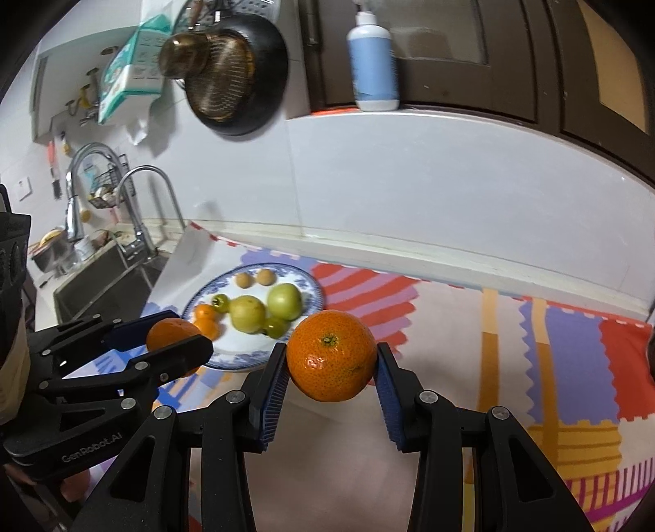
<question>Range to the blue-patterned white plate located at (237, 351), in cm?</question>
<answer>about 29.0 cm</answer>
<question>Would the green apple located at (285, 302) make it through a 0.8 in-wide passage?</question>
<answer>no</answer>
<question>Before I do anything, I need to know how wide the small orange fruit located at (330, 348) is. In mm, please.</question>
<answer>about 39 mm</answer>
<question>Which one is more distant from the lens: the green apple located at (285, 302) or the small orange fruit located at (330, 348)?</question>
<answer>the green apple</answer>
